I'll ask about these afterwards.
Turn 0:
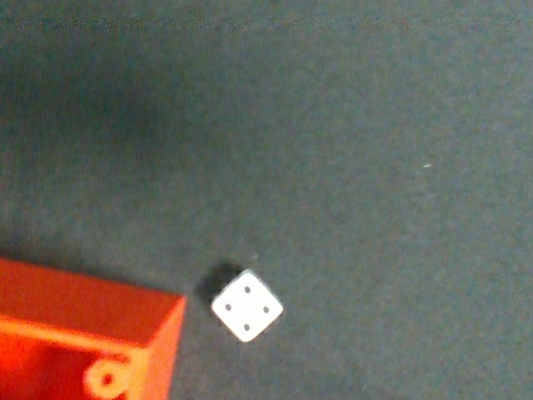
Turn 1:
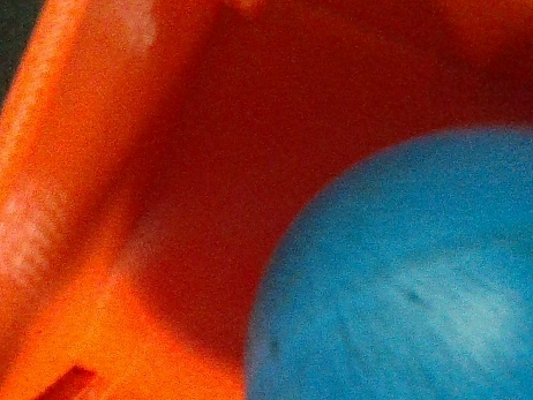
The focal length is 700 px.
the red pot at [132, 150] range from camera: 108 mm
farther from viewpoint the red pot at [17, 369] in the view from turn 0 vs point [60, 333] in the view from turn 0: The red pot at [17, 369] in the view from turn 0
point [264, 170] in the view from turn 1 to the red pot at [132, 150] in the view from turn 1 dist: 38 mm
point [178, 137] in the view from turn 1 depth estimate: 139 mm
